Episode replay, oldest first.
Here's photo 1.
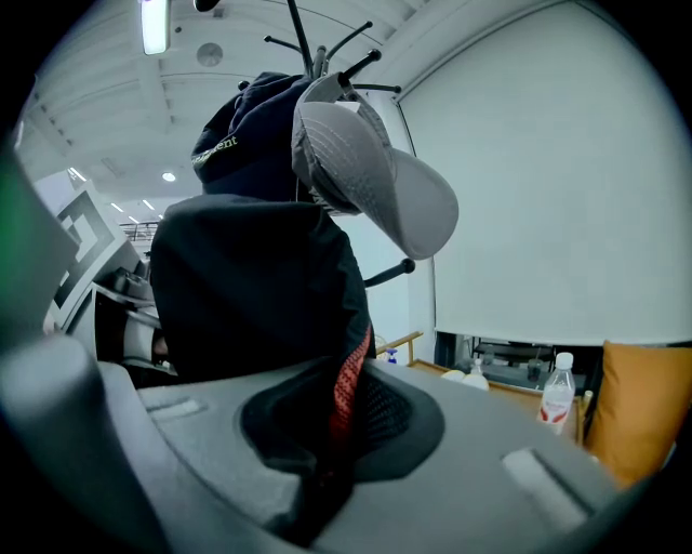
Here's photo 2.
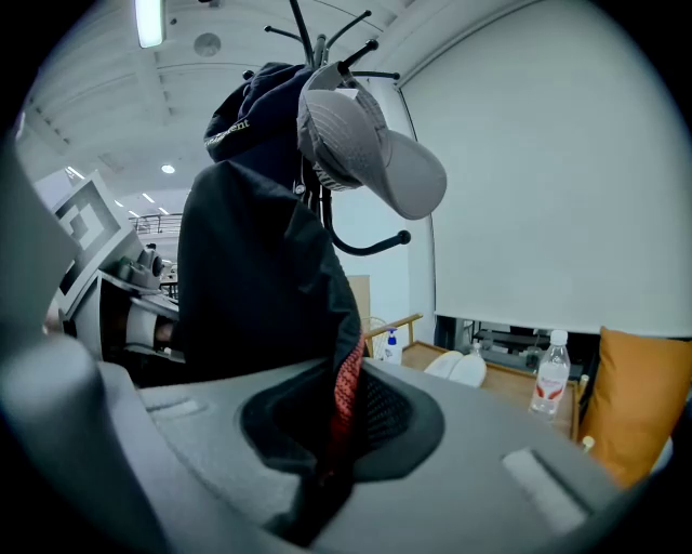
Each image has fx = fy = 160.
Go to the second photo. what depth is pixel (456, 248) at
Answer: 75.8 cm.
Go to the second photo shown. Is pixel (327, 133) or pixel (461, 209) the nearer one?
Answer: pixel (327, 133)
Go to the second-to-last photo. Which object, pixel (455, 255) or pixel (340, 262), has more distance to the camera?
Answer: Pixel (455, 255).
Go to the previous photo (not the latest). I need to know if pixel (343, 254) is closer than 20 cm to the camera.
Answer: yes
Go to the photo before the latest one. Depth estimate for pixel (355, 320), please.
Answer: I'd say 10.1 cm.
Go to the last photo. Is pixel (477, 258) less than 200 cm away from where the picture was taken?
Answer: yes
